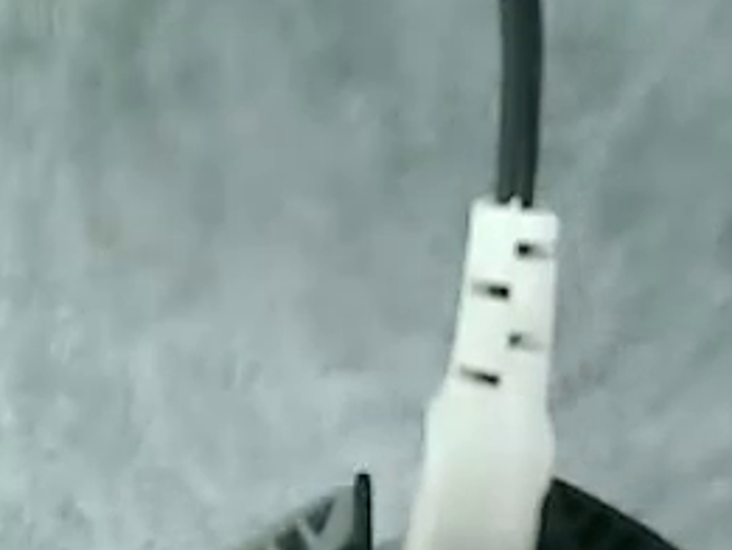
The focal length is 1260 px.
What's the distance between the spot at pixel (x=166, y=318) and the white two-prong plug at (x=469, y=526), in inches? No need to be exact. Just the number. 4
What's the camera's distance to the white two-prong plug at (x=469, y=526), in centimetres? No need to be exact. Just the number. 11
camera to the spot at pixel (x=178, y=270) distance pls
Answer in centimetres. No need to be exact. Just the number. 21
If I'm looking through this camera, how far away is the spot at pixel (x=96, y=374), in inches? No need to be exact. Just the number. 9
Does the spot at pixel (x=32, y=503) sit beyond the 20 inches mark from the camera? No.
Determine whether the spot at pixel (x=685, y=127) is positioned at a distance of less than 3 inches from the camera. No.
